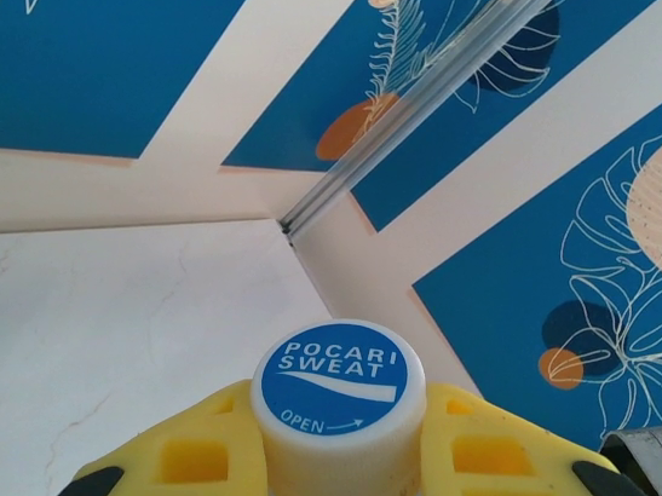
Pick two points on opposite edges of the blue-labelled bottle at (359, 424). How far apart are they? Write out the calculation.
Physical size ~ 2.5 cm
Opposite edges: (259, 424), (420, 424)
Size in pixels = 420 - 259 = 161 px
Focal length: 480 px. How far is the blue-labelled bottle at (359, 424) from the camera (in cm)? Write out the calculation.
Depth = focal length * physical size / size in pixels = 480 * 2.5 / 161 = 7.5 cm
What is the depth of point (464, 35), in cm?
70.3
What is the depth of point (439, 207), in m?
0.787
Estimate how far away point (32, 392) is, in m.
0.452
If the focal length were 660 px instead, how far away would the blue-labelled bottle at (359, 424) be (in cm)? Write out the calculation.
Depth = focal length * physical size / size in pixels = 660 * 2.5 / 161 = 10.2 cm
